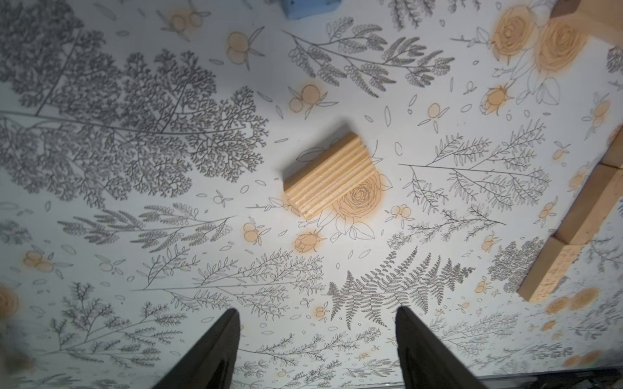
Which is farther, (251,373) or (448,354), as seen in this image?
(251,373)

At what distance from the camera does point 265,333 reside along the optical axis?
0.22 metres

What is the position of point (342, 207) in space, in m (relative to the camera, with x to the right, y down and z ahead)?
(0.022, 0.011, 0.175)

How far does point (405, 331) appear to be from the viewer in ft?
0.28

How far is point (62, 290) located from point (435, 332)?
1.188 ft

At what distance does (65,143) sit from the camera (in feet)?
0.42

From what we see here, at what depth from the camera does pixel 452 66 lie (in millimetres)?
146

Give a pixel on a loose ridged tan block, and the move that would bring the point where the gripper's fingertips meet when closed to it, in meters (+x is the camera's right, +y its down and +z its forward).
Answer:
(331, 179), offset (0.011, -0.059, 0.053)

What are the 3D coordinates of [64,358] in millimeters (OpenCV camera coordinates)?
(-218, 134, 190)

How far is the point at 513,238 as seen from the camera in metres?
0.22

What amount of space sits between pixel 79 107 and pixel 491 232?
1.074 ft

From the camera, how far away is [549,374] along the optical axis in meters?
0.36

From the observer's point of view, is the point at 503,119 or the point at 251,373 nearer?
the point at 503,119

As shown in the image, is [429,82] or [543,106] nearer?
[429,82]

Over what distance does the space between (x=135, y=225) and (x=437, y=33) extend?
23.4 cm

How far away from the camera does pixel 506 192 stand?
19.6 centimetres

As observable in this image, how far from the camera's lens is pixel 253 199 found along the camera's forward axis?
6.32 inches

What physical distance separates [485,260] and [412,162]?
147mm
